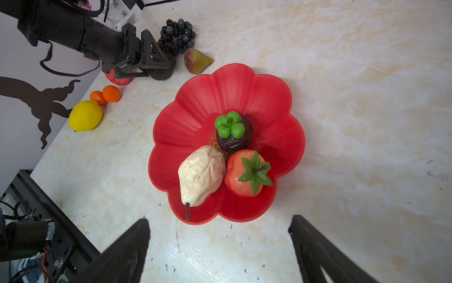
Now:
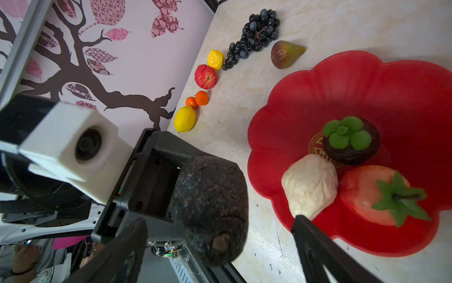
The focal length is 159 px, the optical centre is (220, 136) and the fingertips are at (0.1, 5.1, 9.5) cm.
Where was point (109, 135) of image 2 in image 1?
out of view
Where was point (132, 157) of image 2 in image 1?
out of view
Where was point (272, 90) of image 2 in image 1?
[180, 89]
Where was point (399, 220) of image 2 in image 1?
[255, 189]
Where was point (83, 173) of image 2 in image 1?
out of view
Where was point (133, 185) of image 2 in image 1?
out of view
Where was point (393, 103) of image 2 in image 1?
[262, 106]
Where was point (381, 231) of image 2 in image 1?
[246, 201]
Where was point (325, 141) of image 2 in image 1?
[216, 133]
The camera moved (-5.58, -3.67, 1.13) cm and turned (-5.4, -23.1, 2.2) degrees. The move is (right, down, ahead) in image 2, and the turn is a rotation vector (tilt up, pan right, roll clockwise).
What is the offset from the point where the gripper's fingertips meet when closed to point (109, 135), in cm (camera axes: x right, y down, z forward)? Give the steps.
In image 1: out of view, so can't triangulate
Depth ≈ 10.3 cm
Right of the camera = (x − centre x) × depth / focal length = (109 − 220) × 10.3 / 159 = -7.2 cm
Down from the camera = (y − centre y) × depth / focal length = (135 − 136) × 10.3 / 159 = -0.1 cm
Offset = (right, down, depth) − fingertips = (-7.2, -0.1, 10.3) − (0.1, 5.1, 9.5) = (-7.3, -5.2, 0.8) cm
If I closed now, would that point be between the fingertips? no
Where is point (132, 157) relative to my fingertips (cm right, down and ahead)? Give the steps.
In image 1: out of view, so can't triangulate
Depth ≈ 15.3 cm
Right of the camera = (x − centre x) × depth / focal length = (132 − 220) × 15.3 / 159 = -8.5 cm
Down from the camera = (y − centre y) × depth / focal length = (157 − 136) × 15.3 / 159 = 2.0 cm
Offset = (right, down, depth) − fingertips = (-8.5, 2.0, 15.3) − (0.1, 5.1, 9.5) = (-8.6, -3.1, 5.8) cm
If I closed now, would that point be between the fingertips? no
